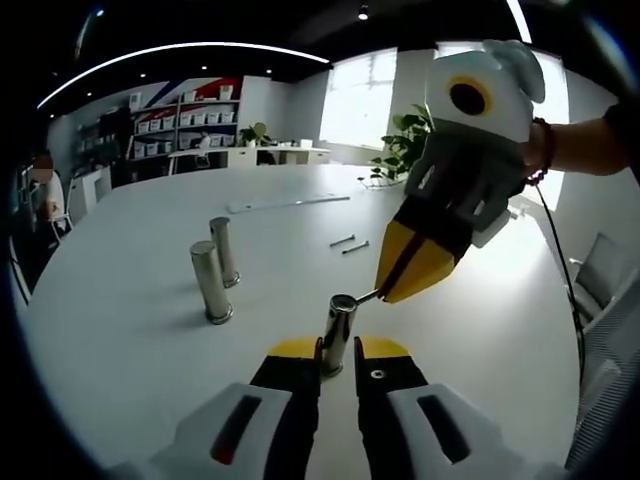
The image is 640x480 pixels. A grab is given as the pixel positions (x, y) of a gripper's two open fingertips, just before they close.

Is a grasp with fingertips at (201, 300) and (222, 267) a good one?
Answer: Yes

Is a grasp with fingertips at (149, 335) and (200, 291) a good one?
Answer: No

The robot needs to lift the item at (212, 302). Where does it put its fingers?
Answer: [[185, 288], [235, 276]]

